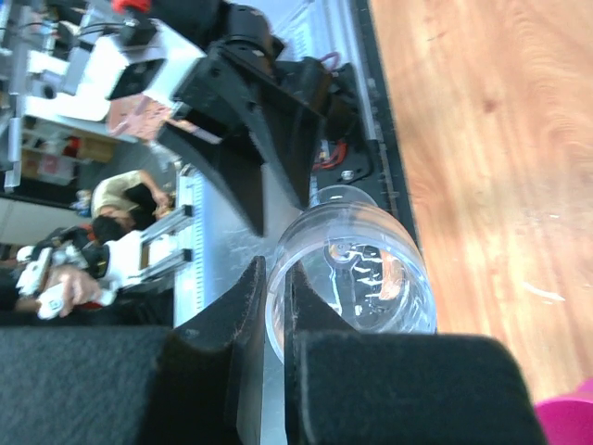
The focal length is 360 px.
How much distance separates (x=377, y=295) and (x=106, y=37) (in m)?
0.230

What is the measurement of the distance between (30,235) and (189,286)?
3.861 m

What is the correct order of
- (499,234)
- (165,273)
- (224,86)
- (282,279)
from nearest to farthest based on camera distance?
(282,279), (224,86), (499,234), (165,273)

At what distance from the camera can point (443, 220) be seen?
0.423m

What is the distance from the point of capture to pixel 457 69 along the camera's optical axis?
445mm

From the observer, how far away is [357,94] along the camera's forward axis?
551mm

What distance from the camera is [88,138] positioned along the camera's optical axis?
4.150 metres

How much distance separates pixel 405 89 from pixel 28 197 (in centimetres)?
433.2

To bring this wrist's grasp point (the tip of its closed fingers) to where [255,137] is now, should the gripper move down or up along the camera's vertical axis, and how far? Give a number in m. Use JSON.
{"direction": "up", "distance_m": 0.078}

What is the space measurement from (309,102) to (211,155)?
19.7 cm

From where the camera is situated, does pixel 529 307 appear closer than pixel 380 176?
Yes

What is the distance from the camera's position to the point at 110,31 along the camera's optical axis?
0.230m

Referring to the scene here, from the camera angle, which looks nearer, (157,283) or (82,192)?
(157,283)

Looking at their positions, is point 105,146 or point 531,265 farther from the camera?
point 105,146

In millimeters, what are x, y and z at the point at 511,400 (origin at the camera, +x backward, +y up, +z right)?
(-30, -15, 18)

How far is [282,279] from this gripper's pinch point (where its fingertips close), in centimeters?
2.3

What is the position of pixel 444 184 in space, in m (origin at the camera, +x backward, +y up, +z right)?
(-0.430, 0.042, 0.180)

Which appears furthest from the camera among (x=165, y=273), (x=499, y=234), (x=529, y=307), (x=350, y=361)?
(x=165, y=273)

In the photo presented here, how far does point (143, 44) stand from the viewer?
24.1cm

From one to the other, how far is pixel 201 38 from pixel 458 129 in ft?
1.006

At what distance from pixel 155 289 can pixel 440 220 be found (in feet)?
2.392

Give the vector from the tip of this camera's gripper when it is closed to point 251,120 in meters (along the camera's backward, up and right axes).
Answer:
(-0.104, 0.090, -0.023)

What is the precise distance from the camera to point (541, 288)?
0.340 m

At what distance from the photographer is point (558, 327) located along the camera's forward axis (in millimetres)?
326

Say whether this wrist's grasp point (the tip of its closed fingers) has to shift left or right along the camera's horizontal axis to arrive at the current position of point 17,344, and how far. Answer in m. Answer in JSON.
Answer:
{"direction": "left", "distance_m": 0.019}

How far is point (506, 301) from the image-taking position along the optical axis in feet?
1.182

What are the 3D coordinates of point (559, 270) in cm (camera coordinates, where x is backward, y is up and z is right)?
(-33.4, -4.7, 24.8)
